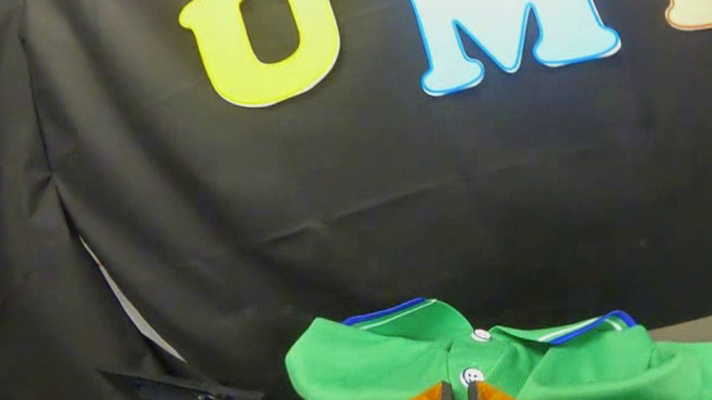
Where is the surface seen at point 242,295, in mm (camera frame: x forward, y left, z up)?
(908, 273, -245)

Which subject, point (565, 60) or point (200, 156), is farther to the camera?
point (200, 156)

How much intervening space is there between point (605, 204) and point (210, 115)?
80.8cm

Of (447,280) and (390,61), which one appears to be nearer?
(390,61)

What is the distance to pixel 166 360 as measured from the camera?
95.1 cm

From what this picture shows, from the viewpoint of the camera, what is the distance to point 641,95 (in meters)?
0.56

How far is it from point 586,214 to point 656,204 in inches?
5.83

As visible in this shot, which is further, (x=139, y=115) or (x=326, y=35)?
(x=139, y=115)

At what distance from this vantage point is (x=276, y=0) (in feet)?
2.29

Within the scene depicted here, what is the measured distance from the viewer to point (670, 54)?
51.0 centimetres

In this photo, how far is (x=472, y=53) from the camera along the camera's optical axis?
647 millimetres

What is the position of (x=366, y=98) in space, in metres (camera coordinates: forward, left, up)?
(0.737, -0.013, 0.214)

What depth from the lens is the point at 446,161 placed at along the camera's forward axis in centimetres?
74.1

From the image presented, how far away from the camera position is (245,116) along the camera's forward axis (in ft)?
2.60

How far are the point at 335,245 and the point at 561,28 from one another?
63.9cm

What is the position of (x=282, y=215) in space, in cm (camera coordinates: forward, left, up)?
(84.0, 15.3, -3.5)

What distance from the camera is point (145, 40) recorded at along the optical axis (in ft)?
2.43

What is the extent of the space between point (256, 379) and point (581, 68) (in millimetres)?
1118

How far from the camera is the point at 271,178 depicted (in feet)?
2.69

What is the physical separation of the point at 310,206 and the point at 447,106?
0.35 meters

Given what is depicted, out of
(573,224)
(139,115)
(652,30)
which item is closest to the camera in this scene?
(652,30)

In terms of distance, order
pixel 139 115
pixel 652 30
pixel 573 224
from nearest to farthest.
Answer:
pixel 652 30 → pixel 573 224 → pixel 139 115

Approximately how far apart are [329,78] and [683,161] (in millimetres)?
695
